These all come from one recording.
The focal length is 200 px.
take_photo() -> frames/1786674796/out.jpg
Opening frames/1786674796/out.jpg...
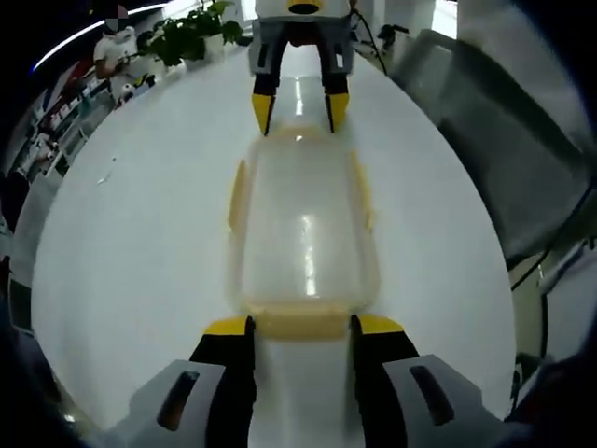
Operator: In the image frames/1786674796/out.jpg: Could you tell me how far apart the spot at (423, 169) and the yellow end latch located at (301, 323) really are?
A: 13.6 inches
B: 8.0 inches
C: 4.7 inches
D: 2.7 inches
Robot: B
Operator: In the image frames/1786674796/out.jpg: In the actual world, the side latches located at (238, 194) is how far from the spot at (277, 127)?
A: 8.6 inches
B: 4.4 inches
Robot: B
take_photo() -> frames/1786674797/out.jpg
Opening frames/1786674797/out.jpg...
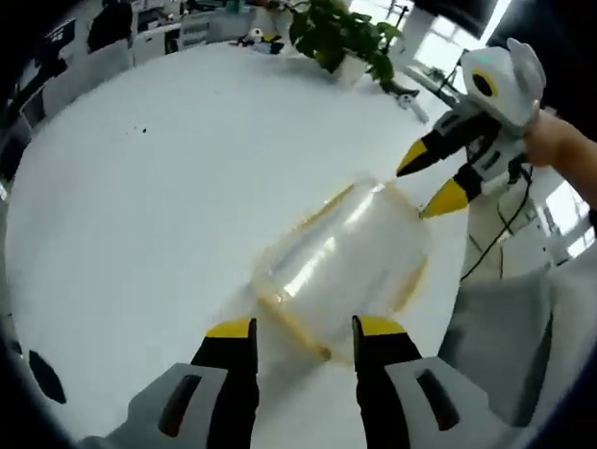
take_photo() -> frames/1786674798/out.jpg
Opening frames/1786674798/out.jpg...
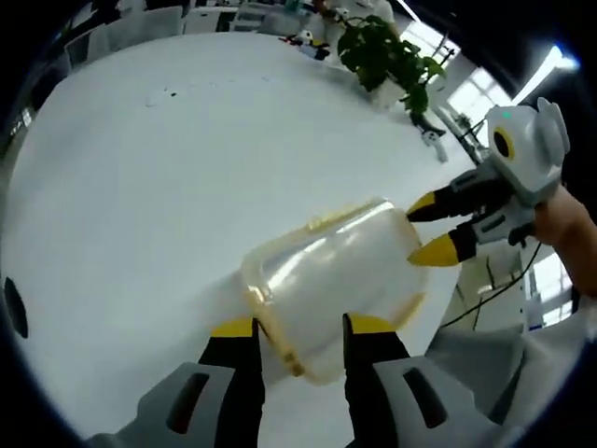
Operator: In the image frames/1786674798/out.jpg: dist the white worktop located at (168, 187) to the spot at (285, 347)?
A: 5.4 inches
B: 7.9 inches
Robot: B
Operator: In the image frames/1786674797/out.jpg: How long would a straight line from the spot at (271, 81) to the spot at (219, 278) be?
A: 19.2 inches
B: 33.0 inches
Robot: A
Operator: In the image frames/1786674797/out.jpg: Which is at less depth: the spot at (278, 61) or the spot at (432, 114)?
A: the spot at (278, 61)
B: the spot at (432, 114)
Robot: A
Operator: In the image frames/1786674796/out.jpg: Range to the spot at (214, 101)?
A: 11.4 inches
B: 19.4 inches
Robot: A
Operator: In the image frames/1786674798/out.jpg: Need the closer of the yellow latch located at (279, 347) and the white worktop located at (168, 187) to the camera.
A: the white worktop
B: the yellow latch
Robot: B
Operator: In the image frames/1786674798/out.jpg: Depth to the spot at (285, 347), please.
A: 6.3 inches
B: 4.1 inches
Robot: B
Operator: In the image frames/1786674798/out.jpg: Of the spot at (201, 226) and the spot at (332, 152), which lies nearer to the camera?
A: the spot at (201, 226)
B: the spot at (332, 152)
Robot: A
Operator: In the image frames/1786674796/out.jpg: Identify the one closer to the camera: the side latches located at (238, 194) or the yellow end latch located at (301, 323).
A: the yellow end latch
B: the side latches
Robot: A
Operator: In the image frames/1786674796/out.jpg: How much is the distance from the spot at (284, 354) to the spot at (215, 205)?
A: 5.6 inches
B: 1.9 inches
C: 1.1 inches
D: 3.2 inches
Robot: A
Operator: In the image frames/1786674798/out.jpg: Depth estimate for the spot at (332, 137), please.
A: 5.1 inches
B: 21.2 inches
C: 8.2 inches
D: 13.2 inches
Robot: D
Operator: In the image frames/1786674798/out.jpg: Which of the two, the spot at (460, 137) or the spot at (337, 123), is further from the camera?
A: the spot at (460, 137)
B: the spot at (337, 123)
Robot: A
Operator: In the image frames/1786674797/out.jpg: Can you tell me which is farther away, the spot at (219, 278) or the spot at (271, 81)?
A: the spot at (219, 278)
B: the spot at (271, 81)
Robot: B
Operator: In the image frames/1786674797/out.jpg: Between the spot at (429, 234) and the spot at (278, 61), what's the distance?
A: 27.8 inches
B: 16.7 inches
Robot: A
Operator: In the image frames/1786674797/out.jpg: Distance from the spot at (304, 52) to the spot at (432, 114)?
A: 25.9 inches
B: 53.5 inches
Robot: A
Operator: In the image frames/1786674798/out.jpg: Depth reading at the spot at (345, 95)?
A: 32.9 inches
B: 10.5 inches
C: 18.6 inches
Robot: C
